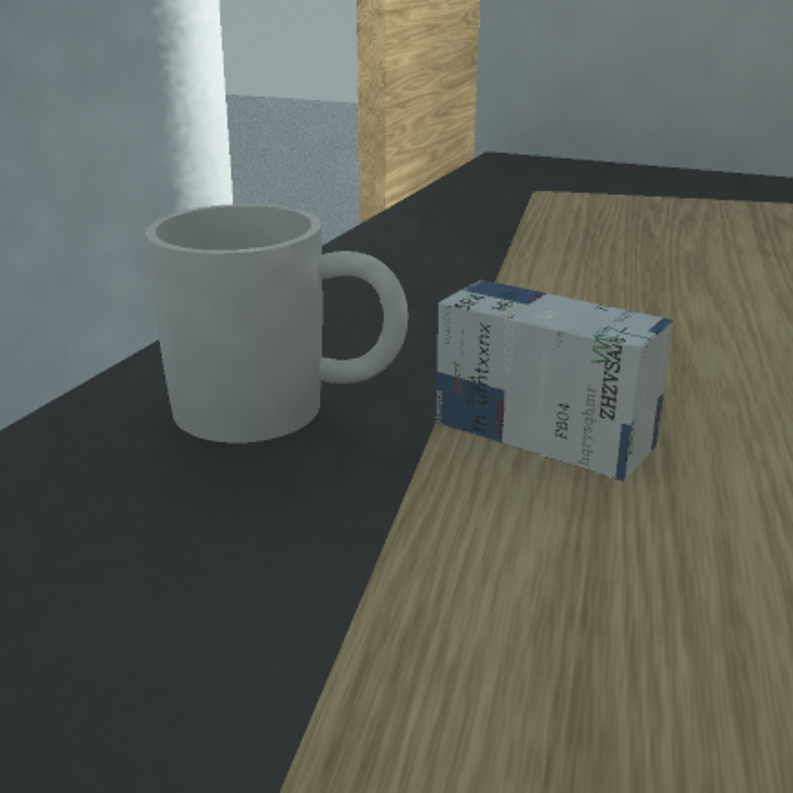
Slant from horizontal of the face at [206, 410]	86 deg
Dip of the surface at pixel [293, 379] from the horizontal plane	87 deg
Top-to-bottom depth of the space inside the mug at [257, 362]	0.079 meters
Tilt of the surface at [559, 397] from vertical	0 deg
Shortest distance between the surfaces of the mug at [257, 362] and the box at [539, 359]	0.014 meters
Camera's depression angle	26 deg
